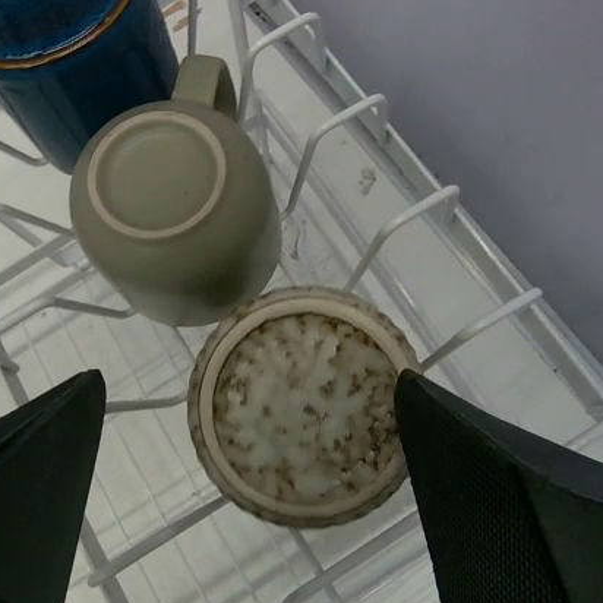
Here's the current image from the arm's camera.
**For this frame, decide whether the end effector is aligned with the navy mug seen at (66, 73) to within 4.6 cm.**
no

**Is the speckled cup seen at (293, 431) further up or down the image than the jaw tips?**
down

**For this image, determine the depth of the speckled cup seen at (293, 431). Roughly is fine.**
15 cm

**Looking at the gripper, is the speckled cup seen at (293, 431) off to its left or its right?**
right

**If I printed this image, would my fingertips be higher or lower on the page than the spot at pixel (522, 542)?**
higher

